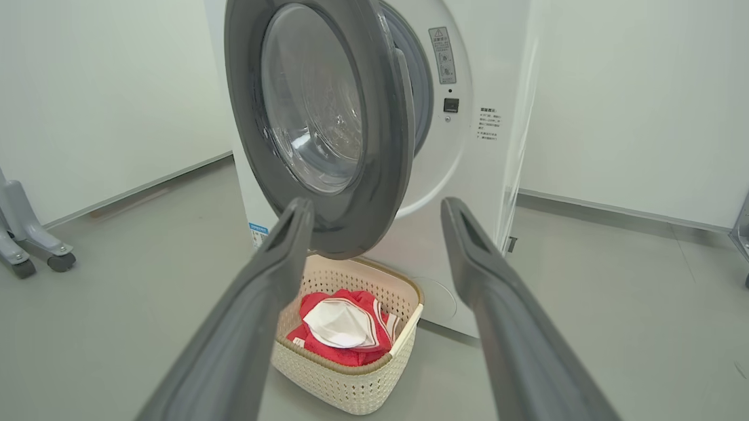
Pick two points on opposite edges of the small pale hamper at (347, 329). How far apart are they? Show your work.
Real size ≈ 24.3 cm
Edges: (315, 395), (379, 265)
Size in pixels = √((379 - 315)² + (395 - 265)²) = 145 px
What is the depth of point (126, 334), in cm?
67.1
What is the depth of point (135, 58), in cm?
107.1
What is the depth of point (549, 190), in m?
1.026
